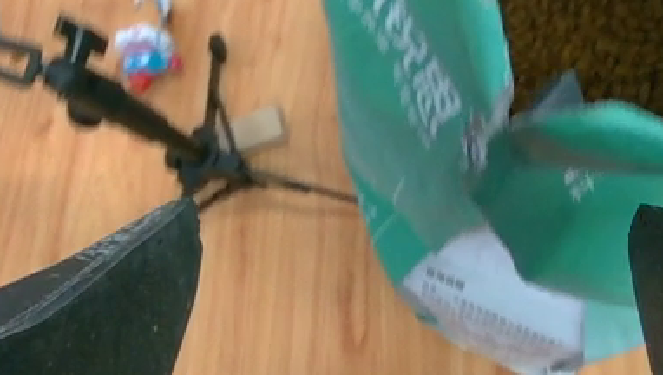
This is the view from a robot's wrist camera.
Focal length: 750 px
Q1. For this image, is point (87, 304) less than 5 cm away from the camera?
A: Yes
B: No
A1. B

Q2. Compute the depth of point (219, 226) in camera coordinates.
A: 15.6 cm
B: 95.2 cm
C: 52.1 cm
D: 28.5 cm
A2. C

Q3. distance camera point (252, 257)
A: 50.8 cm
B: 27.8 cm
C: 15.2 cm
D: 8.3 cm
A3. A

Q4. Now find how far point (205, 238) is from point (118, 247).
A: 29.1 cm
B: 40.9 cm
A4. B

